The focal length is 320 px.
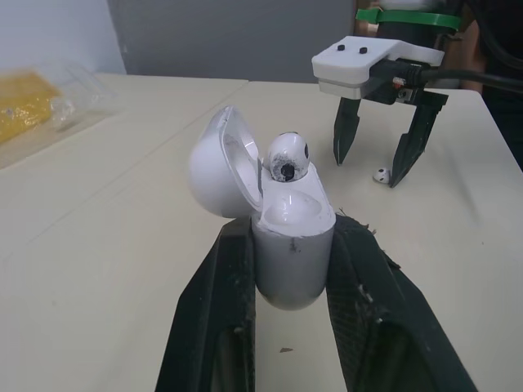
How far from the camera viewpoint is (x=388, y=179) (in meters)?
0.30

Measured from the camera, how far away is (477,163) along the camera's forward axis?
319 millimetres

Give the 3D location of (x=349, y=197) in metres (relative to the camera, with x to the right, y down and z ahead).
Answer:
(0.076, 0.000, 0.283)

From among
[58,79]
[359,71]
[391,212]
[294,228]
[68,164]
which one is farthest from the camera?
[58,79]

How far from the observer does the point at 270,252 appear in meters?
0.07

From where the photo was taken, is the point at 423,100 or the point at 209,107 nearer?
the point at 423,100

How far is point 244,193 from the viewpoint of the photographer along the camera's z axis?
0.251ft

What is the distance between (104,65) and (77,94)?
1.170 feet

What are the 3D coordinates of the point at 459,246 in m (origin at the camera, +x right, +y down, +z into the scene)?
(0.143, 0.036, 0.231)

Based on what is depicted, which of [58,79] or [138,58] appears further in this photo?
[138,58]

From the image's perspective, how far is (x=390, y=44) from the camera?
0.21 m

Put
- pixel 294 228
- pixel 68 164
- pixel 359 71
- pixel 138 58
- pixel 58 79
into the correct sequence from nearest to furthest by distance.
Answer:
pixel 294 228 < pixel 359 71 < pixel 68 164 < pixel 58 79 < pixel 138 58

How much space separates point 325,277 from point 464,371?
0.03 meters

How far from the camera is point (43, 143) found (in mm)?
423

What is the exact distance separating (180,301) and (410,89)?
246mm

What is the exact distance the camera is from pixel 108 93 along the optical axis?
20.00 inches

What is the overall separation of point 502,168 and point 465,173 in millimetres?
41

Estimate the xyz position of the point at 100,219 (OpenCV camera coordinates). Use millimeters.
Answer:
(-142, 20, 281)

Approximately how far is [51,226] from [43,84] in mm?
306

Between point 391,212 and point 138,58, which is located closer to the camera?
point 391,212

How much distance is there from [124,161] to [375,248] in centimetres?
35.4

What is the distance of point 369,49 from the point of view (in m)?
0.21

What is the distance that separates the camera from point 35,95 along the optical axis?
454mm
